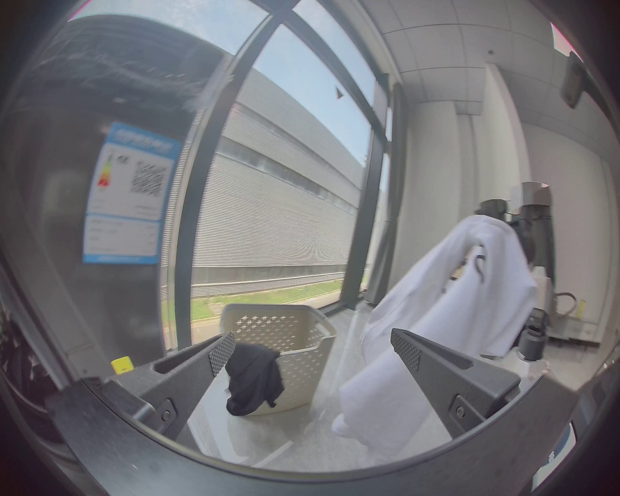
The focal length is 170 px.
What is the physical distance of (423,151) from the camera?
172.9 centimetres

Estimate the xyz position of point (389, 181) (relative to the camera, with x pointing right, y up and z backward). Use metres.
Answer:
(0.922, 0.766, -1.746)

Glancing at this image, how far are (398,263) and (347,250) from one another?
834mm

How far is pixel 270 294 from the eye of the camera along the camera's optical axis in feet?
2.888

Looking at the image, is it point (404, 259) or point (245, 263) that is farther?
point (404, 259)

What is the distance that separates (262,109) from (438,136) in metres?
2.280

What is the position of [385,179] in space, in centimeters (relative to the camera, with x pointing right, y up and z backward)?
(89.3, 81.3, -180.0)

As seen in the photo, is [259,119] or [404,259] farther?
[404,259]

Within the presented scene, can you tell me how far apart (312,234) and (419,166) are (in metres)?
1.801

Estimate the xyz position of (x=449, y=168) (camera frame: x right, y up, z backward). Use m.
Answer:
(1.694, 0.972, -1.554)

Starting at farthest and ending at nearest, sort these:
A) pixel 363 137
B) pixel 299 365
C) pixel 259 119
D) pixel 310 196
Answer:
pixel 363 137 → pixel 310 196 → pixel 259 119 → pixel 299 365

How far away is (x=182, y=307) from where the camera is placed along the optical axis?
0.464m

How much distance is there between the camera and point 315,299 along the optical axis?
1230 mm

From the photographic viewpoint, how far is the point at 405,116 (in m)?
1.727

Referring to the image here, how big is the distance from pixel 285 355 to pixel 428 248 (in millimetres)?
1952

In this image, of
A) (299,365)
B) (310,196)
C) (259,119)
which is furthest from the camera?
(310,196)

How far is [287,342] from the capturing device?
2.090 ft

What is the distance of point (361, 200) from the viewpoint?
5.144 feet

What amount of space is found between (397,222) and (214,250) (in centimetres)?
187.2

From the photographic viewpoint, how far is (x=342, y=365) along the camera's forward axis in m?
0.733

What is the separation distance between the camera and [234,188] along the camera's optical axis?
0.653 metres

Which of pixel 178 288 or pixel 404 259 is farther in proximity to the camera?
pixel 404 259

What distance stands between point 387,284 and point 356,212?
92.3cm
